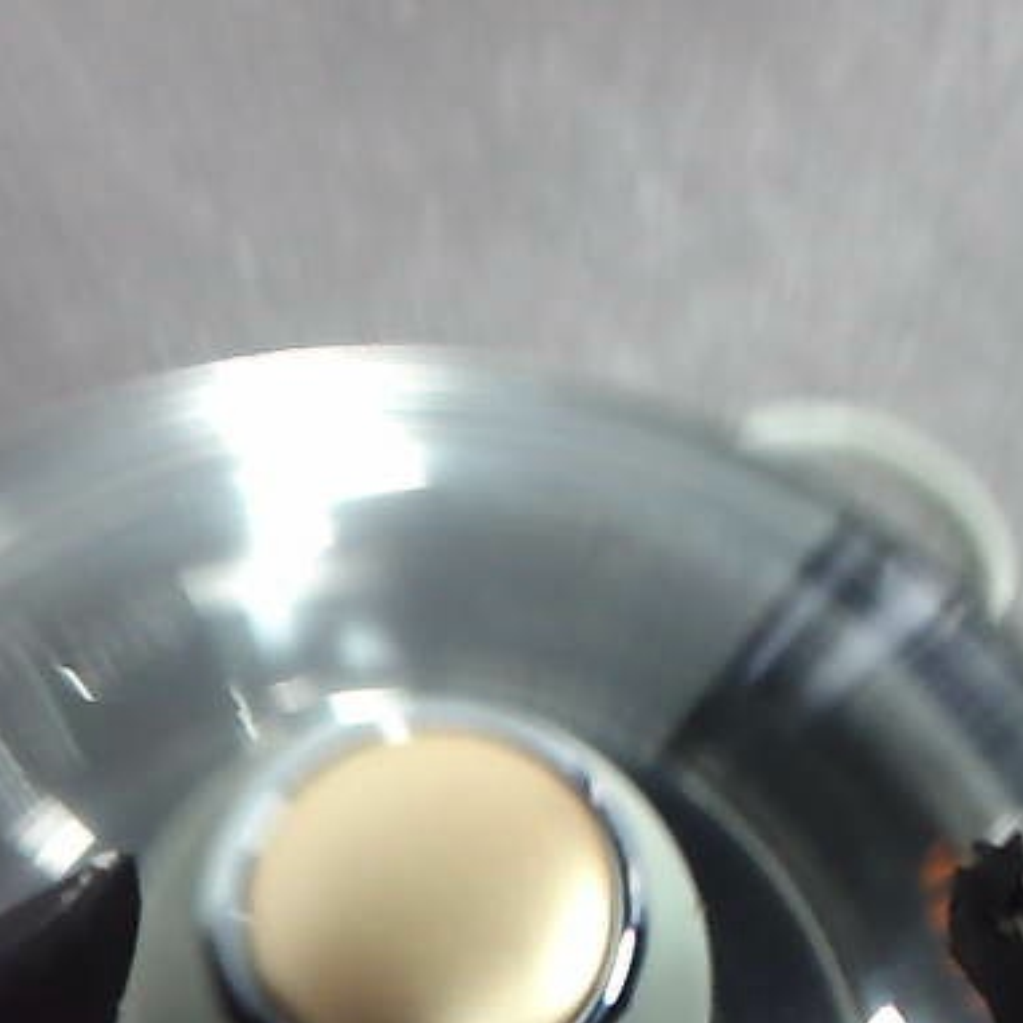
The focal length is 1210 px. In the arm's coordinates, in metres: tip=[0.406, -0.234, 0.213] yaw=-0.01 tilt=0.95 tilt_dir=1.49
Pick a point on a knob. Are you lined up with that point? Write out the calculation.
Knob: at (432, 914)
Going straight down, the gripper lands at: (547, 907)
Offset right in the picture ≈ -0.013 m
Offset up in the picture ≈ -0.001 m
Picture right, in the arm's axes = (cos(yaw), sin(yaw)) = (cos(-0.01), sin(-0.01)) = (1.000, -0.010)
Picture up, in the arm's axes = (-sin(yaw), cos(yaw)) = (0.010, 1.000)
Move = offset right × picture right + offset up × picture up = -0.013 × (1.000, -0.010) + (-0.001) × (0.010, 1.000) = (-0.013, -0.001) m
Goal = tip + move = (0.406, -0.234) + (-0.013, -0.001) = (0.393, -0.235) m
Distance to move = √((-0.013)² + (-0.001)²) = 0.013 m
Lined up (within 0.02 m)? 0.013 < 0.02, so yes
